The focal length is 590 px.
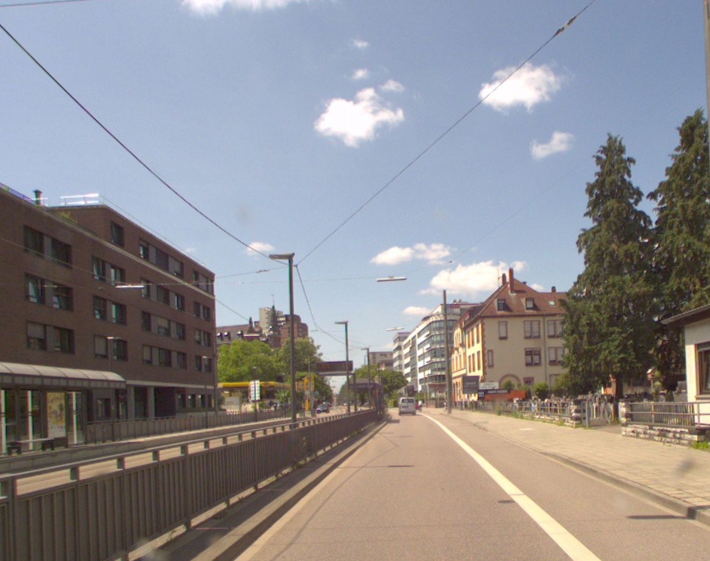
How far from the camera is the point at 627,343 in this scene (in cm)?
3005

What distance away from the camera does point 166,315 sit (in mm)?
58478

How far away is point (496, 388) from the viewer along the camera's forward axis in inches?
2334

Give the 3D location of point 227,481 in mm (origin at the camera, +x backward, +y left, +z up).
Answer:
(-7877, 1717, -2698)

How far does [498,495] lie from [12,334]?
35.8 meters

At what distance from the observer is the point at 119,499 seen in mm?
5020

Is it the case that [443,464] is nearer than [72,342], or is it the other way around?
[443,464]

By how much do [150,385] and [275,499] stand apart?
48.8 m

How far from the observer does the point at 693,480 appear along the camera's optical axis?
8.41 meters

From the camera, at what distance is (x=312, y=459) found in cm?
1358

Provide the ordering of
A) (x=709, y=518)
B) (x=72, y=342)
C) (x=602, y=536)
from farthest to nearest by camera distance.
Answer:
1. (x=72, y=342)
2. (x=709, y=518)
3. (x=602, y=536)

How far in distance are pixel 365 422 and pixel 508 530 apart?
23.6 metres

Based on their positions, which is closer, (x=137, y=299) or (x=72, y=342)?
(x=72, y=342)

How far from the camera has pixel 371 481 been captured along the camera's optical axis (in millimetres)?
10338

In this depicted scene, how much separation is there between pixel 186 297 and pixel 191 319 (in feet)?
7.75

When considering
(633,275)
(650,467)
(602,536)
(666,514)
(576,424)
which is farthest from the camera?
(633,275)

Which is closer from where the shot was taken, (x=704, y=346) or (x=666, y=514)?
(x=666, y=514)

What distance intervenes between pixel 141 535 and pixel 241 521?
1.42 m

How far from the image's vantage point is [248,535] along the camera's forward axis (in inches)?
241

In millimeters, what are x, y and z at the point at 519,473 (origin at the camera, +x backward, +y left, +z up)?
(-11091, -3319, -3781)

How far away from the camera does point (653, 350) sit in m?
30.0

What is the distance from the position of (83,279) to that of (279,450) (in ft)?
126

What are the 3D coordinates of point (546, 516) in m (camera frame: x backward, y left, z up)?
(-6.73, -2.38, -2.86)
